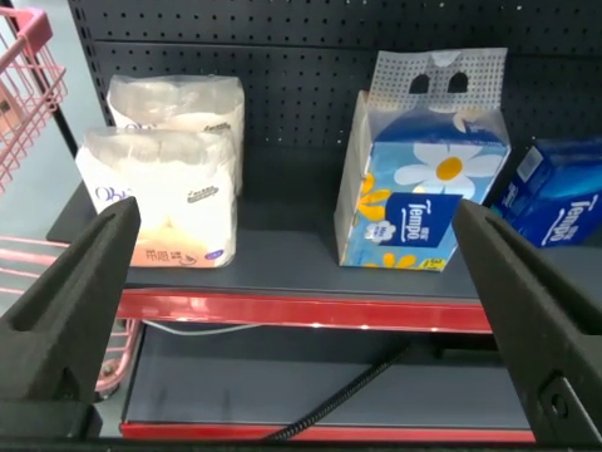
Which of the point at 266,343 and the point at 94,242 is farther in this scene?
the point at 266,343

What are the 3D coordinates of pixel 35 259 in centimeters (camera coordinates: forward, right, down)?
(96.9, -66.0, 8.3)

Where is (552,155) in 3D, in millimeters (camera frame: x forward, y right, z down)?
(486, 281, -80)

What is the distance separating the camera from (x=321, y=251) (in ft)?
1.818

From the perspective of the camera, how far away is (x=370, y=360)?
886 mm

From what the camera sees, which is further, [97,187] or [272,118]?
[272,118]

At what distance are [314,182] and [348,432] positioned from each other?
0.486m

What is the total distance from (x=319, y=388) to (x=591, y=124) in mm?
657

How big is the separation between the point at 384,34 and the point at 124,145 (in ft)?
1.233

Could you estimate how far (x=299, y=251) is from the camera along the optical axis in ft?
1.807

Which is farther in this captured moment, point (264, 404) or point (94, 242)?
point (264, 404)

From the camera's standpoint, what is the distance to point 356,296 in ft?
1.680

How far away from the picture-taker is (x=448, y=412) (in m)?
0.831

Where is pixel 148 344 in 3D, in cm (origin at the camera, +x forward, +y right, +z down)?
(85.4, -32.5, 25.4)

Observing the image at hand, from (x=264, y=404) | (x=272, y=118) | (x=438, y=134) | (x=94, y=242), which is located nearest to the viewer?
(x=94, y=242)

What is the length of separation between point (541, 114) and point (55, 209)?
1.191 meters

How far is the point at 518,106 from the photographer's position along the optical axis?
654 mm

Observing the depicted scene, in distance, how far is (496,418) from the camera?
2.739 ft

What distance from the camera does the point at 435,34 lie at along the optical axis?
0.572 meters

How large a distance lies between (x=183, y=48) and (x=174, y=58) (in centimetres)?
2.1

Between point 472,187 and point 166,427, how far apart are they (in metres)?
0.683

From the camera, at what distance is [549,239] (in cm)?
58.3

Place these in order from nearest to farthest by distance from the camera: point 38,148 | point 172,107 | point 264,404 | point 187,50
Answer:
point 172,107
point 187,50
point 264,404
point 38,148
